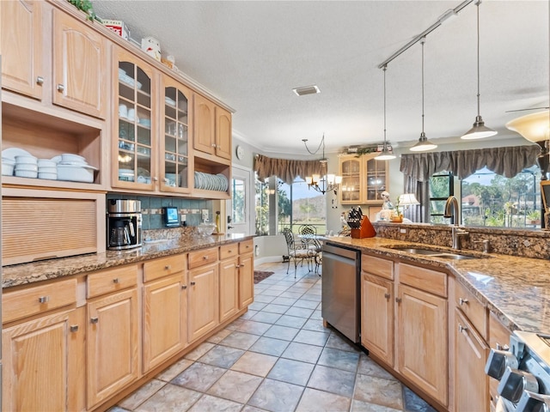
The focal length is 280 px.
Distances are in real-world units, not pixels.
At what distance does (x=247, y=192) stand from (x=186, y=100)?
10.4ft

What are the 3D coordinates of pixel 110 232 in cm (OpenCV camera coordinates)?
(-119, 19, 205)

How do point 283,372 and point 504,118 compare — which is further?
point 504,118

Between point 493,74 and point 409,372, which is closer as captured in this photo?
point 409,372

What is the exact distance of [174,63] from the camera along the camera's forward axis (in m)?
2.69

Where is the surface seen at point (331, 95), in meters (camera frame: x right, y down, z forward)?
(0.71, -1.39, 3.57)

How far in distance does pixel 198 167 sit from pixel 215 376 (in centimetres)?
223

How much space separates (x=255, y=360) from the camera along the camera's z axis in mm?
2281

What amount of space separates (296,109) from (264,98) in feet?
2.01

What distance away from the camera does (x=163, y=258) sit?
204cm

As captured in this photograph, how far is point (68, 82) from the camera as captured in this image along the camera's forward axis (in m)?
1.70

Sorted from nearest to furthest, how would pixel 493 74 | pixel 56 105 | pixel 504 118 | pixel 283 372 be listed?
pixel 56 105 → pixel 283 372 → pixel 493 74 → pixel 504 118

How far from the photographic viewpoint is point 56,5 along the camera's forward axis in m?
1.64

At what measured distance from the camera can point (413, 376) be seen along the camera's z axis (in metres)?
1.82

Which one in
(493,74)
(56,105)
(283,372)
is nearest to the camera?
(56,105)

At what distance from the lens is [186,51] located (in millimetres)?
2549

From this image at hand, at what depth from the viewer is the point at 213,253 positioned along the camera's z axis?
8.60 ft

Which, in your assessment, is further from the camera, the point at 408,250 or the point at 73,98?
the point at 408,250

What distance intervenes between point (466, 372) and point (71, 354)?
196 centimetres

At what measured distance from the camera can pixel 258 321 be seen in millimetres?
3072

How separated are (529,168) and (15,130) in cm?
721

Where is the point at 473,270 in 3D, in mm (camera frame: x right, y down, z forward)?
(994, 326, 1419)

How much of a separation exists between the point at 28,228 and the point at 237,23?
77.0 inches
